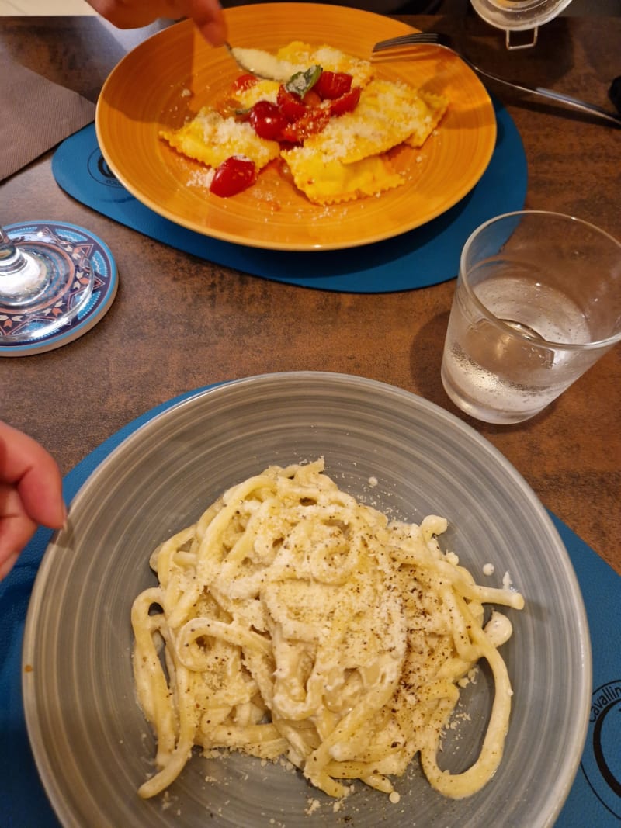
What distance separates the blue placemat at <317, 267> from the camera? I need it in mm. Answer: 546 mm
